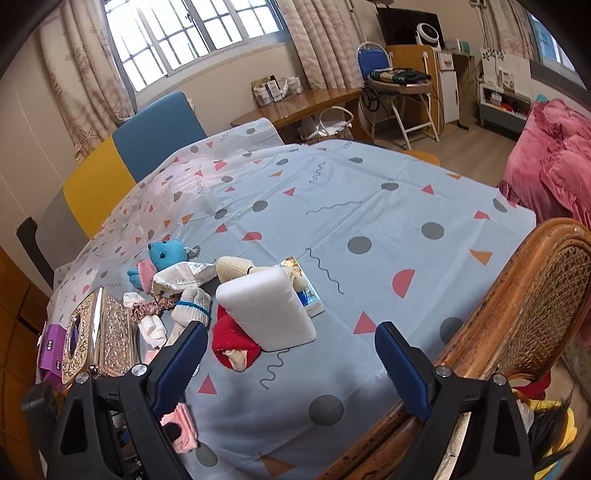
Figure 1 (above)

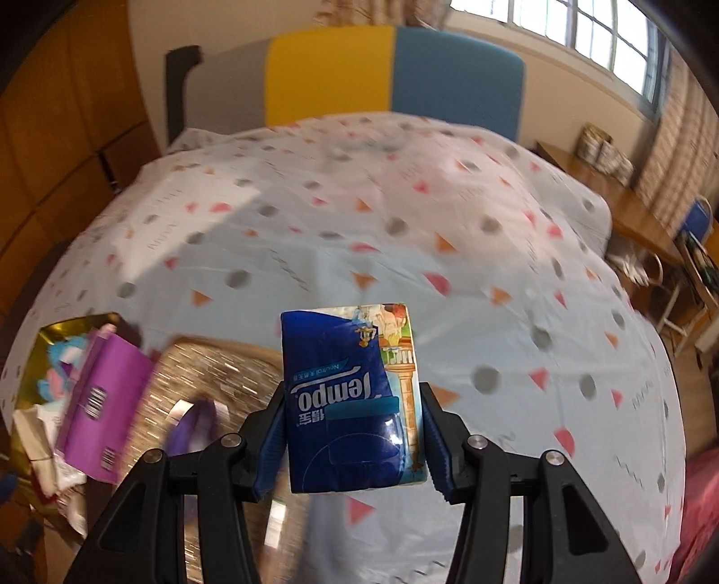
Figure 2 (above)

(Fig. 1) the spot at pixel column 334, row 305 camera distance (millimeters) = 241
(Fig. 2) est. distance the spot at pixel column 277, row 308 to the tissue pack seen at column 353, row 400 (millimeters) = 233
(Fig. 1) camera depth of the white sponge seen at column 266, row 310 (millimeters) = 176
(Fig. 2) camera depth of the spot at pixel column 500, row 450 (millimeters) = 69
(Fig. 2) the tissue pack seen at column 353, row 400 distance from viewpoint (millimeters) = 95
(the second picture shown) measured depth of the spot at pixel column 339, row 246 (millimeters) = 368
